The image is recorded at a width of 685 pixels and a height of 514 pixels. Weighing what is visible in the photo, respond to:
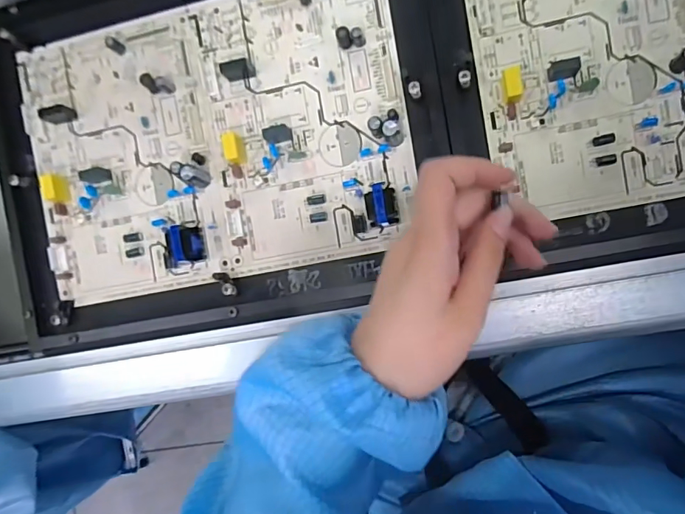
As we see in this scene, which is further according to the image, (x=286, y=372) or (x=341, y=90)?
(x=341, y=90)

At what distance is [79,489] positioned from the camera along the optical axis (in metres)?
0.645

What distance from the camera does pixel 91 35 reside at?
388 millimetres

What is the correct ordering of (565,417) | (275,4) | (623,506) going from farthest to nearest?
(565,417) > (275,4) > (623,506)

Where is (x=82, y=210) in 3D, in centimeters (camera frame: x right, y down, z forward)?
(-19.5, -3.3, 37.9)

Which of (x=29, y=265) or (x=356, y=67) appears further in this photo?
(x=29, y=265)

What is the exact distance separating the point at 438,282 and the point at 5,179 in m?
0.350

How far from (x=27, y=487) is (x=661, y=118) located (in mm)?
587

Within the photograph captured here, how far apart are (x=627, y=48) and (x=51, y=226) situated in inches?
17.01

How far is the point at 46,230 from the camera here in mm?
386

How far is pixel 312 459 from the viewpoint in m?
0.242

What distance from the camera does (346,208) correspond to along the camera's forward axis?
33.6 centimetres

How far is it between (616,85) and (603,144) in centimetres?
3.9

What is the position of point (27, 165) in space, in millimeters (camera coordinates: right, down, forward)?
(-240, -67, 391)

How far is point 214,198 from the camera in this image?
359 millimetres

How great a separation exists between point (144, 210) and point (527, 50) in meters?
0.297

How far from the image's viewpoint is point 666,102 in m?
0.289

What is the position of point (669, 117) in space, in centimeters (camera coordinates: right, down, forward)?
(21.1, -8.9, 28.9)

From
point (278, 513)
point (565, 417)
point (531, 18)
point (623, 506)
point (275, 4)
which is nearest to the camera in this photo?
point (623, 506)

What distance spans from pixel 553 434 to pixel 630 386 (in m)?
0.091

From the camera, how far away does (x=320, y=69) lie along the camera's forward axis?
34.6 cm

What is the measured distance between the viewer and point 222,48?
362 mm

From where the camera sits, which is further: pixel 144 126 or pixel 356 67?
pixel 144 126
